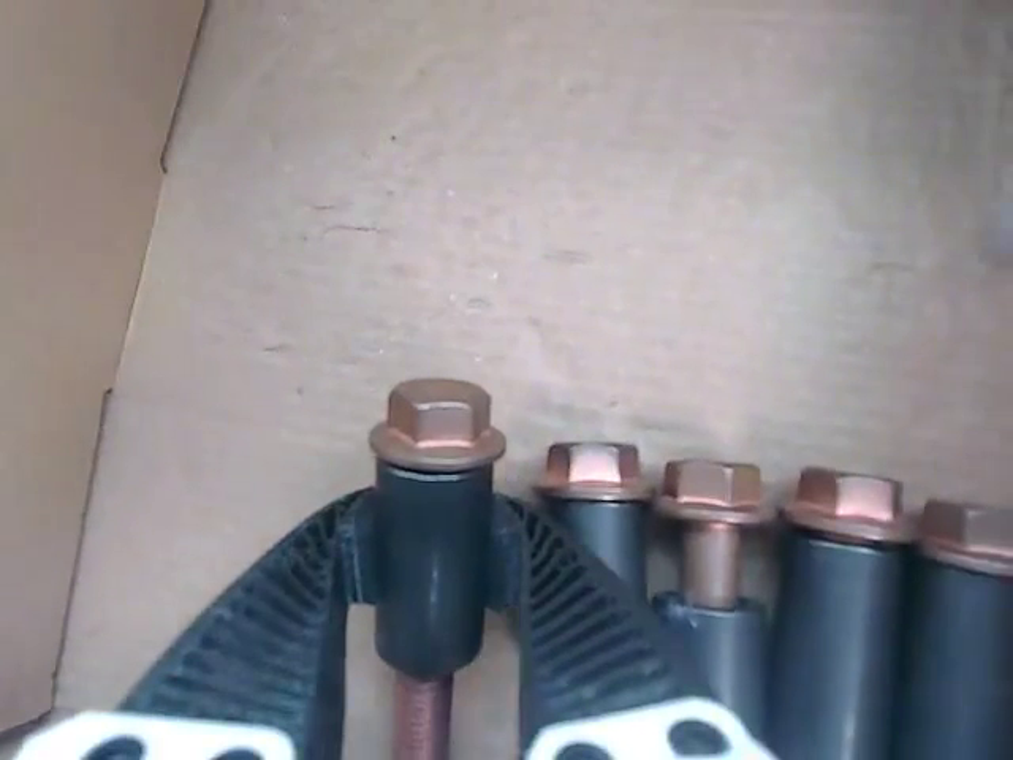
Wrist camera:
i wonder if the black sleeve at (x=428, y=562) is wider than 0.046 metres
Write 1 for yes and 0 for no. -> 0
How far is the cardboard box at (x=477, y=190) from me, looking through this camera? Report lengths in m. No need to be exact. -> 0.17 metres.
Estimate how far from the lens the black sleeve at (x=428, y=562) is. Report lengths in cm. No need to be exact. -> 11 centimetres.
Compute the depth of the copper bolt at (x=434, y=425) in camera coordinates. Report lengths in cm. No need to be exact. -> 11 centimetres.
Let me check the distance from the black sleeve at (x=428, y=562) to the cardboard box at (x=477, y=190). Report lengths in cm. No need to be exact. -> 9 centimetres.
